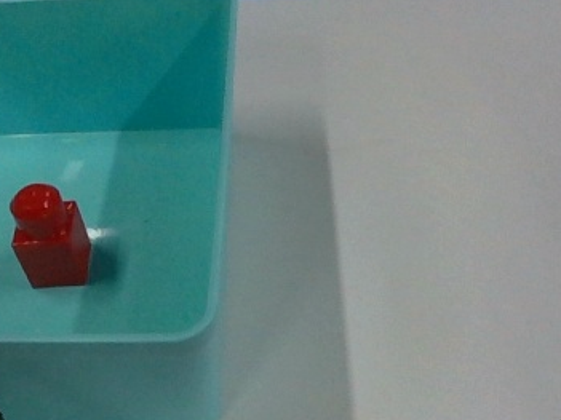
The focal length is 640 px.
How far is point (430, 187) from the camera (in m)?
0.39
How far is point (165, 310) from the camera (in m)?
0.33
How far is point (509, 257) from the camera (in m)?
0.35
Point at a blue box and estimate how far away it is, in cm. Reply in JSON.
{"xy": [176, 377], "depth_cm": 23.7}
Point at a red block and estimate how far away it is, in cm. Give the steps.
Location: (48, 240)
Endpoints: (14, 238), (85, 232)
Span in the image = √((85 - 14)² + (238 - 232)²) = 71 px
Actual span ≈ 3.7 cm
Depth = focal length · actual span / span in the image = 640 · 3.7 / 71 = 33.4 cm
